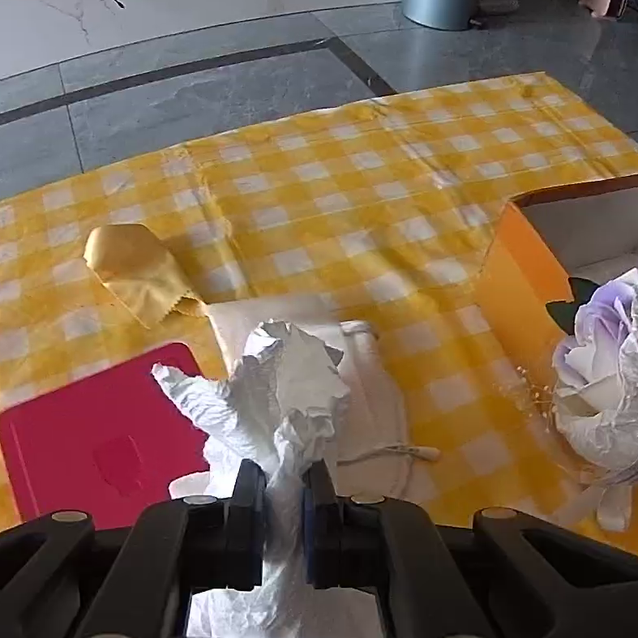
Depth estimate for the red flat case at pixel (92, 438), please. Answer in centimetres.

about 28.2 centimetres

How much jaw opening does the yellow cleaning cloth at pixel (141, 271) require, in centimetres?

about 5.9 centimetres

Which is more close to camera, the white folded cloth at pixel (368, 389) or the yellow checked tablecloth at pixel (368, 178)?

the white folded cloth

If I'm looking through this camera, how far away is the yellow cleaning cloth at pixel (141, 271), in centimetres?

about 48.6 centimetres

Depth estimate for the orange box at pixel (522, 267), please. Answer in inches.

about 16.3 inches

